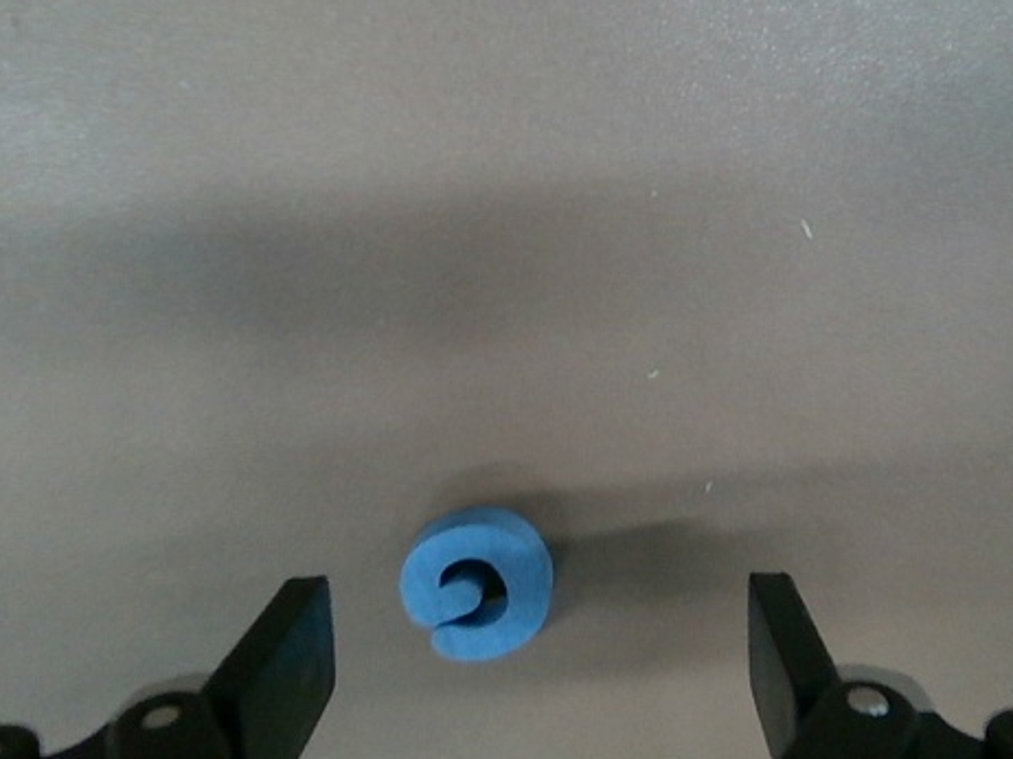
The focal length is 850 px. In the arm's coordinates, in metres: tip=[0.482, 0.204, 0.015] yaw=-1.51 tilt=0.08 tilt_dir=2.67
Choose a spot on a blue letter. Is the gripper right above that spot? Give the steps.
Blue letter: at (479, 586)
Where the gripper would land: (545, 563)
Offset right in the image ≈ -0.014 m
Offset up in the image ≈ -0.006 m
Image right, in the arm's axes = (cos(yaw), sin(yaw)) = (cos(-1.51), sin(-1.51)) = (0.061, -0.998)
Image up, in the arm's axes = (-sin(yaw), cos(yaw)) = (0.998, 0.061)
Move = offset right × image right + offset up × image up = -0.014 × (0.061, -0.998) + (-0.006) × (0.998, 0.061) = (-0.007, 0.014) m
New position = tip + move = (0.482, 0.204) + (-0.007, 0.014) = (0.475, 0.218) m
Length of the move = √((-0.007)² + 0.014²) = 0.016 m
Lined up (within 0.02 m)? 0.016 < 0.02, so yes
